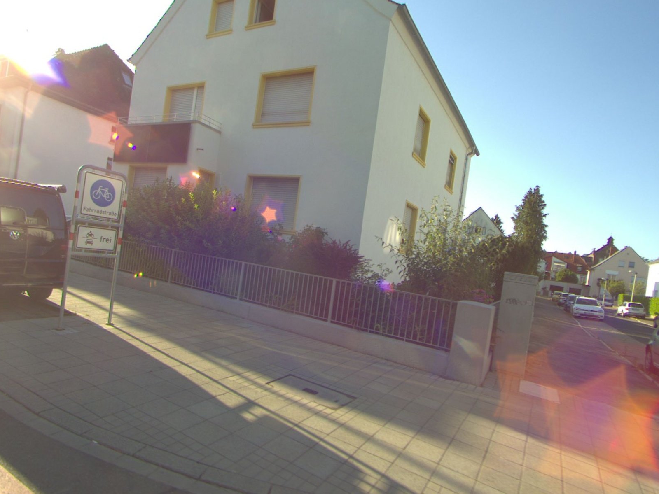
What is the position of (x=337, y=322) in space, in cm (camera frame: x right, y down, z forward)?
(13, 133, 736)

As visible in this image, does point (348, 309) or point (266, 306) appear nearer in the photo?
point (348, 309)

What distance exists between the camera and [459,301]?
6389 mm

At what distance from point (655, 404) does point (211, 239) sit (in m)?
8.60

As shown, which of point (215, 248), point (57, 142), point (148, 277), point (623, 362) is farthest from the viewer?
point (57, 142)

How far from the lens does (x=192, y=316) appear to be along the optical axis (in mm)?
7519

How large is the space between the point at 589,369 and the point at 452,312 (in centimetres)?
494

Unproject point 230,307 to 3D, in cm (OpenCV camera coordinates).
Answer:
(-199, 117, 802)

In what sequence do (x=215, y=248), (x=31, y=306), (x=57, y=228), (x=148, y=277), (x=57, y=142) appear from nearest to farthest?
(x=57, y=228) → (x=31, y=306) → (x=215, y=248) → (x=148, y=277) → (x=57, y=142)

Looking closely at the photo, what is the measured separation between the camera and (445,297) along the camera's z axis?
21.2 feet

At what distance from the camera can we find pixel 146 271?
953 cm

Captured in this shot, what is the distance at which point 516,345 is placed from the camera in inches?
273

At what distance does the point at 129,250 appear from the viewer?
9944 mm

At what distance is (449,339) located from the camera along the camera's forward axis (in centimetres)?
675

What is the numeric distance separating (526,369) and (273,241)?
6.50 metres

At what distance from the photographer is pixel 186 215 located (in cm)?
893

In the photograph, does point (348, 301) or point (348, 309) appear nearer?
point (348, 309)

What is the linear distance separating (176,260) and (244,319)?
255 centimetres

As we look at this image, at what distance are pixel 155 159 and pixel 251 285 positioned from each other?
6577 millimetres

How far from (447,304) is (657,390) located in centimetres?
526

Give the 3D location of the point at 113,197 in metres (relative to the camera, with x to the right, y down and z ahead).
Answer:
(-3.18, -0.69, 5.83)

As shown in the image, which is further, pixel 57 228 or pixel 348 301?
pixel 348 301

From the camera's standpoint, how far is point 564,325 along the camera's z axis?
21781 mm
